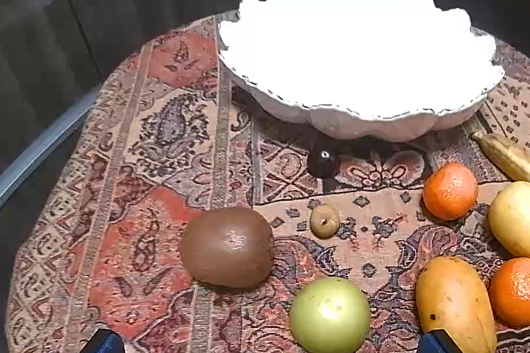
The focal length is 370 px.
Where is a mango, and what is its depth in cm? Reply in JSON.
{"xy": [453, 307], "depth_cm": 19.6}
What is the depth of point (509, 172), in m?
0.279
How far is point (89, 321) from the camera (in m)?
0.240
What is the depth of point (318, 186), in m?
0.296
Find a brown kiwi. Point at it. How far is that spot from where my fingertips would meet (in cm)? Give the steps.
Where the fingertips would meet: at (269, 324), depth ≈ 13.1 cm
Brown kiwi: at (228, 247), depth ≈ 22.0 cm
Ahead = object depth - fingertip depth = 22.0 - 13.1 = 8.9 cm
Right of the fingertips ≈ -2.5 cm
Down from the fingertips ≈ -2.4 cm
Distance = sqrt(ahead^2 + right^2 + down^2) = sqrt(8.9^2 + (-2.5)^2 + (-2.4)^2) = 9.6 cm
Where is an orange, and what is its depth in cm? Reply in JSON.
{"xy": [520, 291], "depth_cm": 19.7}
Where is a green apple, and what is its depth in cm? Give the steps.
Position in the image: (329, 317)
Edges: (289, 317), (370, 317)
Apparent size = 370 - 289 = 81 px
Actual size ≈ 4.7 cm
Distance = focal length * actual size / apparent size = 370 * 4.7 / 81 = 21.5 cm
